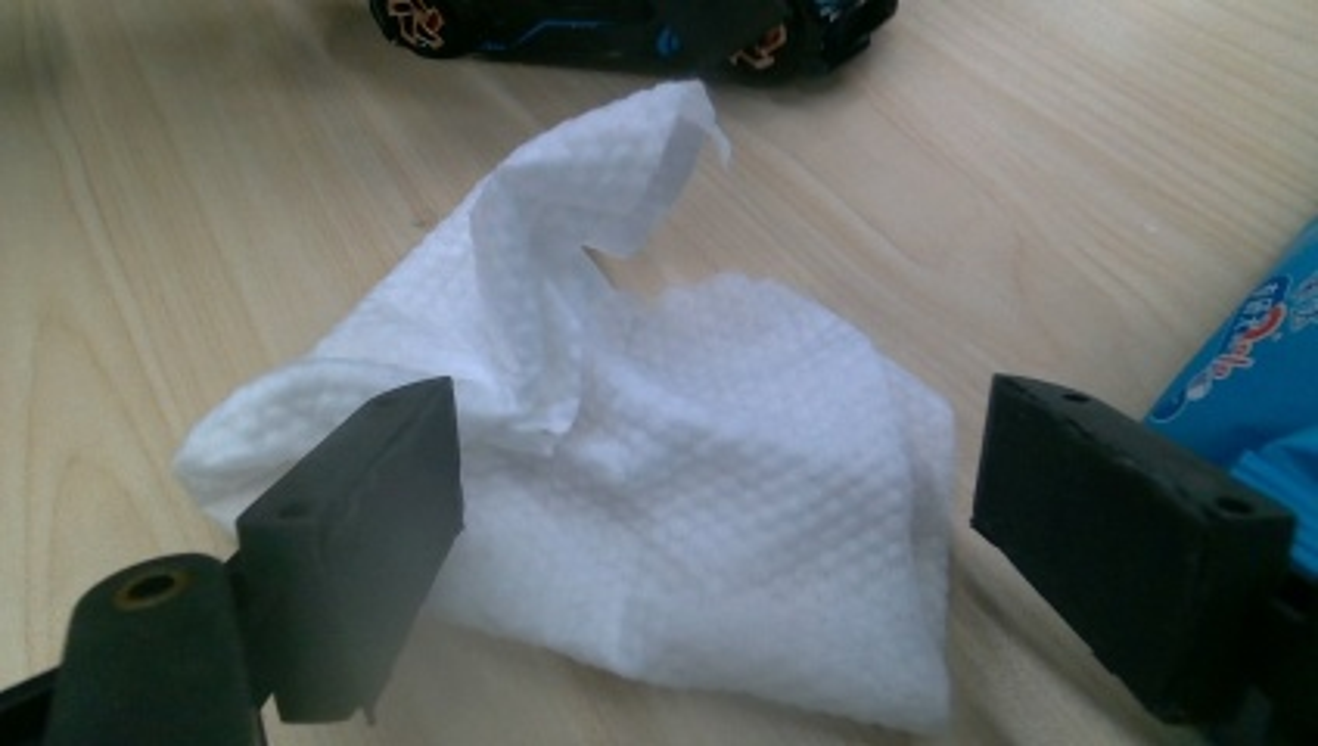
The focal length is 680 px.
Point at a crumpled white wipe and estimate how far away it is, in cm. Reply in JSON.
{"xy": [623, 467], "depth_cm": 11.0}
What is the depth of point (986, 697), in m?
0.100
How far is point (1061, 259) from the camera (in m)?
0.143
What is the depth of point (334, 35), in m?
0.198
